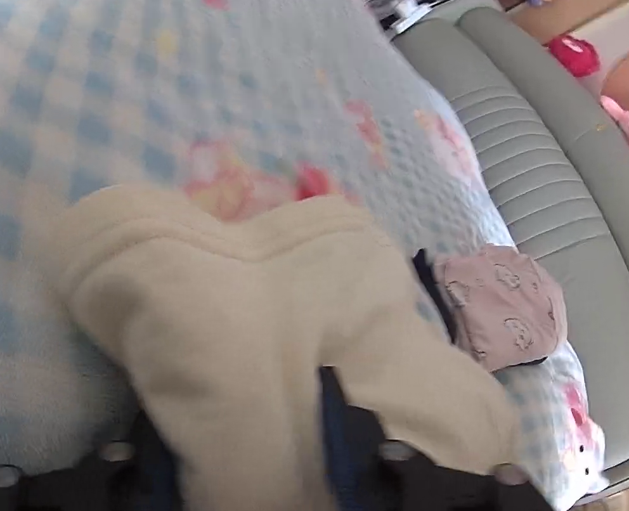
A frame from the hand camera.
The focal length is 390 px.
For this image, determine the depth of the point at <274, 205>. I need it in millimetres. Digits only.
204
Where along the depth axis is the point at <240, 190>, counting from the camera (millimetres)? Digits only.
183
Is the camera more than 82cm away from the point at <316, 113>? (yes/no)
no
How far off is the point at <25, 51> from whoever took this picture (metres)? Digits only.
0.106
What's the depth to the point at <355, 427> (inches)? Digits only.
3.6
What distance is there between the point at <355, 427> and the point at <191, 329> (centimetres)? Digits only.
4.7
